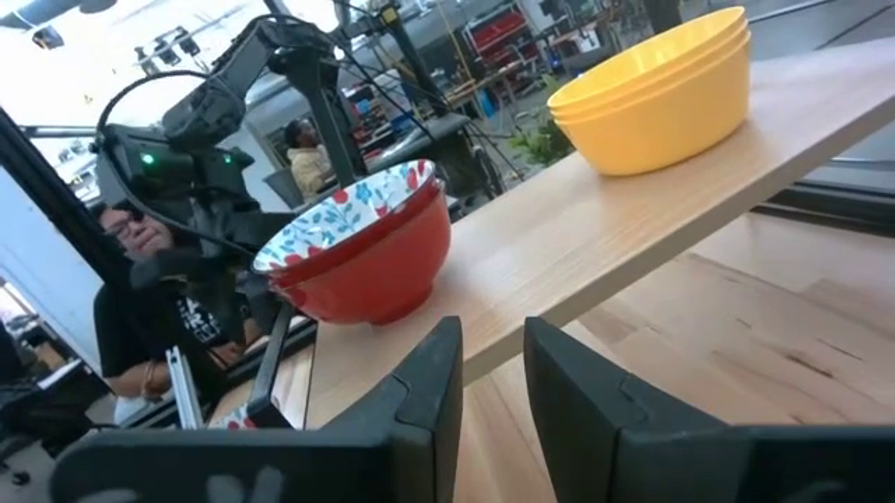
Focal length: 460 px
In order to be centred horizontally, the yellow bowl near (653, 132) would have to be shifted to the left.
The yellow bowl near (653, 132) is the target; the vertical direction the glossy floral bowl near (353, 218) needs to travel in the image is up.
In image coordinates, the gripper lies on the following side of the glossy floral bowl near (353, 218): right.
